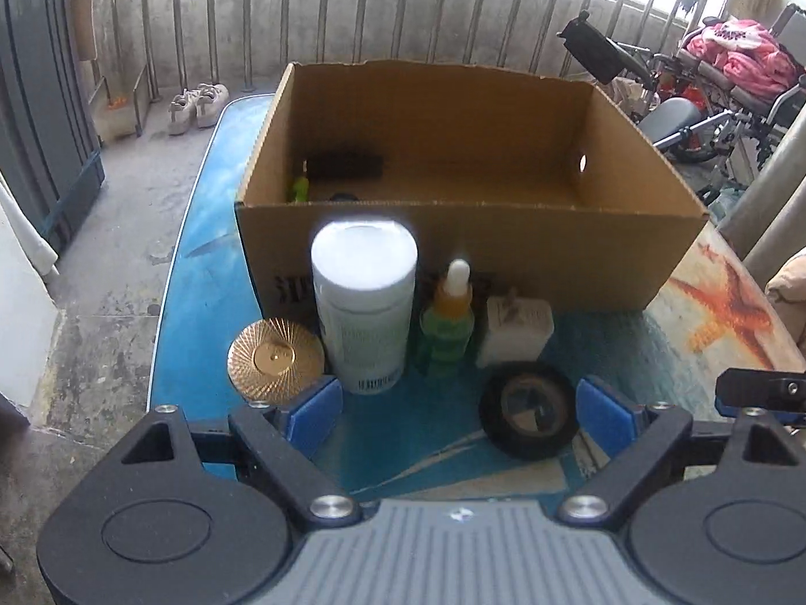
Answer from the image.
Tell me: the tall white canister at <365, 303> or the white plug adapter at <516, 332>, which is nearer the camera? The tall white canister
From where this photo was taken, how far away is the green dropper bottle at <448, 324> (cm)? 22.7 cm
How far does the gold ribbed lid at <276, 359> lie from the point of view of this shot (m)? 0.210 m
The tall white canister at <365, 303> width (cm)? 4.5 cm
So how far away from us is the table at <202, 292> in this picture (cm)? 27.5 cm
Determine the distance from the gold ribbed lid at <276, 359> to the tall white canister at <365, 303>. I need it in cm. 7.0 cm
